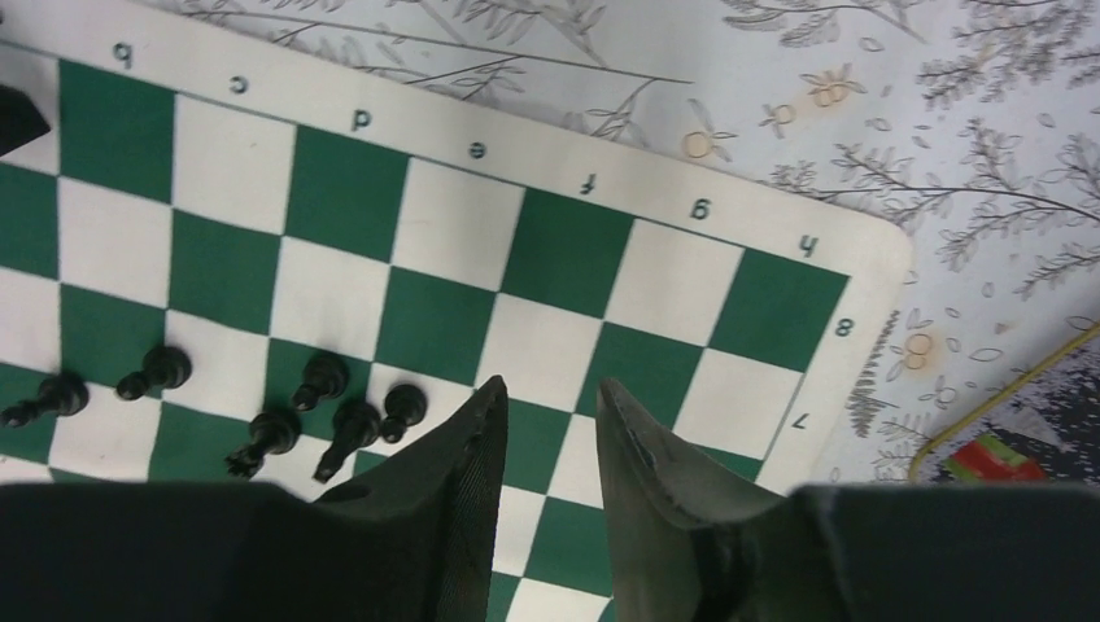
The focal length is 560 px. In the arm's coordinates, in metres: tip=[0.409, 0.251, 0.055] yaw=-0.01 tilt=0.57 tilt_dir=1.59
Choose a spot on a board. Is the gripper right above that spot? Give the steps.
Board: pixel (558, 253)
Spot straight below the gripper: (557, 330)
Offset right in the picture ≈ 0.001 m
Offset up in the picture ≈ 0.027 m
Picture right, in the arm's axes = (cos(yaw), sin(yaw)) = (cos(-0.01), sin(-0.01)) = (1.000, -0.010)
Picture up, in the arm's axes = (-sin(yaw), cos(yaw)) = (0.010, 1.000)
Move = offset right × picture right + offset up × picture up = 0.001 × (1.000, -0.010) + 0.027 × (0.010, 1.000) = (0.001, 0.027) m
Goal = tip + move = (0.409, 0.251) + (0.001, 0.027) = (0.410, 0.278) m
Distance to move = √(0.001² + 0.027²) = 0.027 m
Lined up (within 0.02 m)? 0.027 ≥ 0.02, so no
